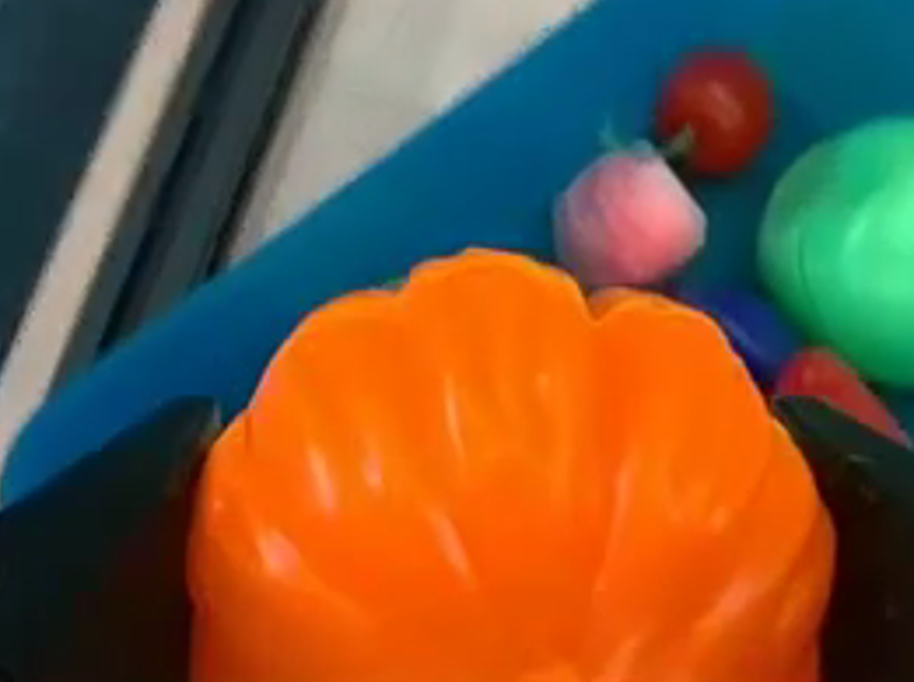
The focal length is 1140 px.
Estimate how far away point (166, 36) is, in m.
0.253
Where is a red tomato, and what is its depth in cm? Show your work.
Pixel: (712, 113)
Endpoints: (683, 159), (749, 61)
Apparent size = √((749 - 683)² + (159 - 61)²) = 118 px
Physical size ≈ 2.4 cm
Depth = focal length × physical size / apparent size = 1140 × 2.4 / 118 = 23.2 cm
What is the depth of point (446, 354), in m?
0.082
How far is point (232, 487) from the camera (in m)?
0.083
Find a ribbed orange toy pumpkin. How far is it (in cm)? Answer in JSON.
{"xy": [509, 561], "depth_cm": 7.4}
